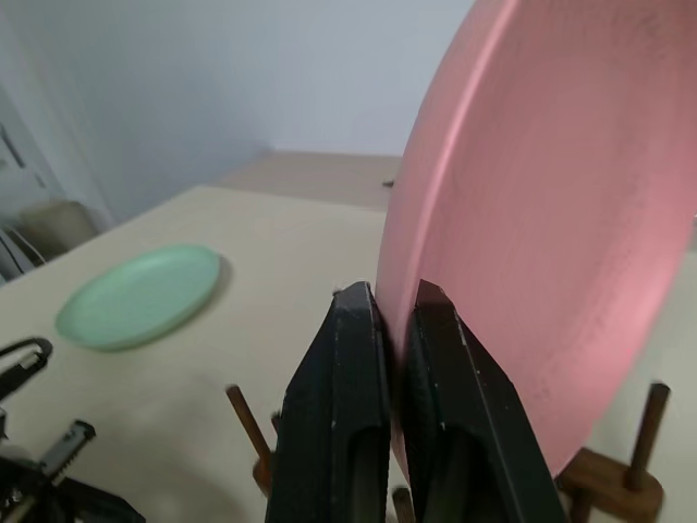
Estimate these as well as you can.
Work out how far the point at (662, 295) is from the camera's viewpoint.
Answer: 18.3cm
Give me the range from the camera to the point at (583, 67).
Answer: 12.6cm
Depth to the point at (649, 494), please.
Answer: 21.7cm
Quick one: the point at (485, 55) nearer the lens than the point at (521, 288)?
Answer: yes
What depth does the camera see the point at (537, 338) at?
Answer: 16.7cm
